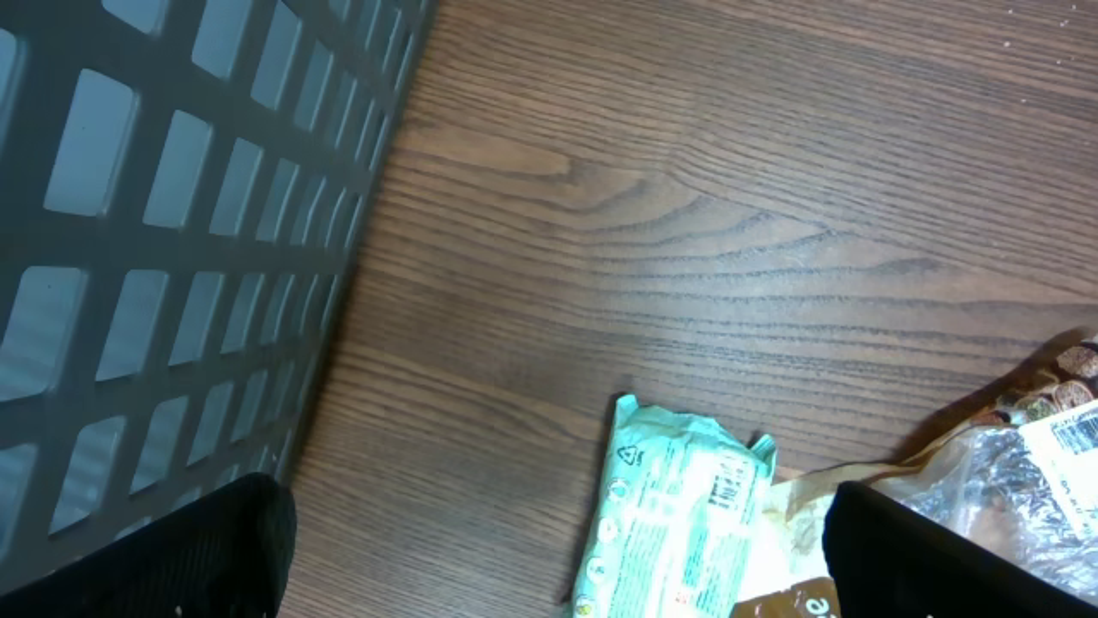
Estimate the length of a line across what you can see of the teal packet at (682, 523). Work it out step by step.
Physical span ~ 7.0 cm
Edge pixels: (600, 504), (750, 539)
Apparent span = sqrt((750 - 600)**2 + (539 - 504)**2) = 154 px
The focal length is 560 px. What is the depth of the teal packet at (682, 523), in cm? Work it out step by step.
Depth = focal length * physical span / apparent span = 560 * 7.0 / 154 = 25.5 cm
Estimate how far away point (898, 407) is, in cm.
27.2
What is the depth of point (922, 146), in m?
0.269
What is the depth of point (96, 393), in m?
0.138
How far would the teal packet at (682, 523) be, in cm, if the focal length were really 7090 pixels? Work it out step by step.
Depth = focal length * physical span / apparent span = 7090 * 7.0 / 154 = 322.3 cm
